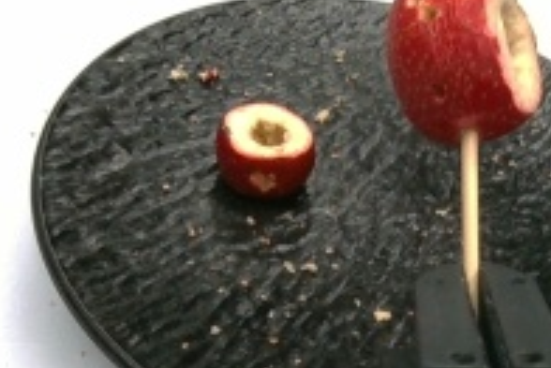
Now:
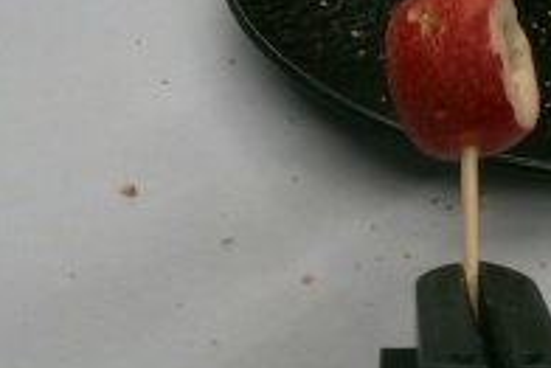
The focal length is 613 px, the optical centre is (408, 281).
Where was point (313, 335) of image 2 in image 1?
out of view
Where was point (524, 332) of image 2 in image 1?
on the gripper
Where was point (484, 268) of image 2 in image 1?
on the gripper
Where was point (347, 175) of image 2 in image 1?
out of view
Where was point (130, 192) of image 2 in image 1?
out of view
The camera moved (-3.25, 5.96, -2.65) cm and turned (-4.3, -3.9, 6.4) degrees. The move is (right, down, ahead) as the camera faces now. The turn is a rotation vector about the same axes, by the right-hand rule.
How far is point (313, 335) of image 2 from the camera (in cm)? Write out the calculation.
Same point in image 1: out of view, so can't triangulate
Estimated depth ≈ 14.5 cm
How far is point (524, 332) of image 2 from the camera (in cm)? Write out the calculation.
Same point in image 1: it moves with the camera, so can't triangulate
Estimated depth ≈ 8.3 cm
